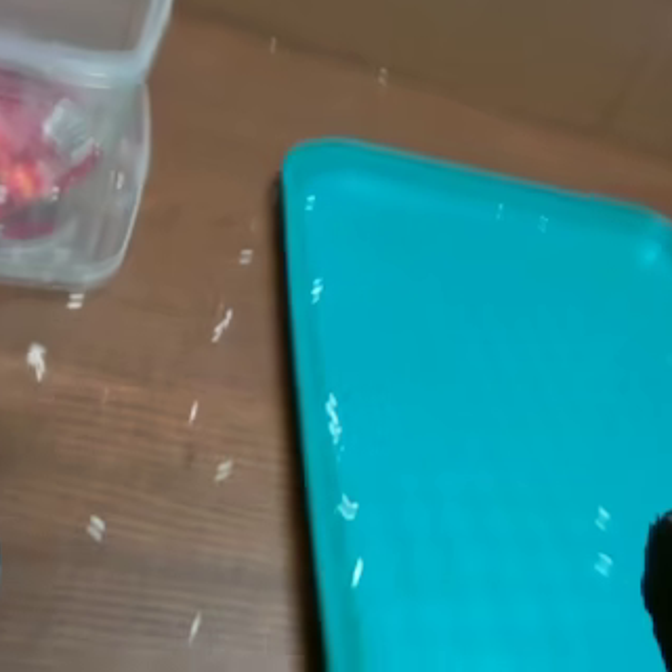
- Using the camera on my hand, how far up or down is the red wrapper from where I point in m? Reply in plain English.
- Roughly 0.006m up.
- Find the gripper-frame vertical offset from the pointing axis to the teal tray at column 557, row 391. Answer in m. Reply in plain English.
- Move 0.114m down.
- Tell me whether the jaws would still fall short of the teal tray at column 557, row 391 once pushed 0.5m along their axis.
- No.
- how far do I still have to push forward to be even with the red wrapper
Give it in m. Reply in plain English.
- 0.205m ahead.
